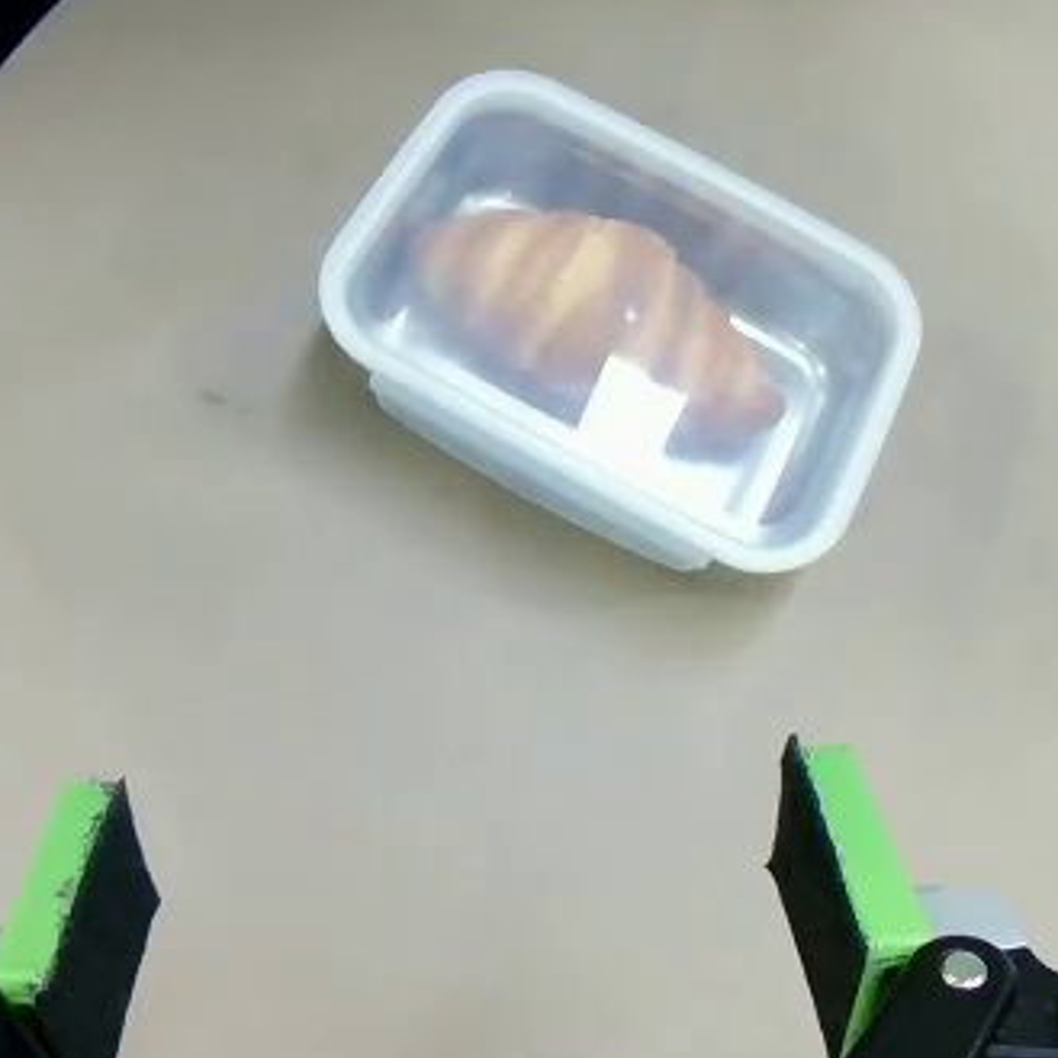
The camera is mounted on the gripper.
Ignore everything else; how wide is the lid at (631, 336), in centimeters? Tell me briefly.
Approximately 14 cm.
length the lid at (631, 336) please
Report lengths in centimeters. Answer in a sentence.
I'd say 20 cm.
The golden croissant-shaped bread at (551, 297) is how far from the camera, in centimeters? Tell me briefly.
About 41 cm from the camera.
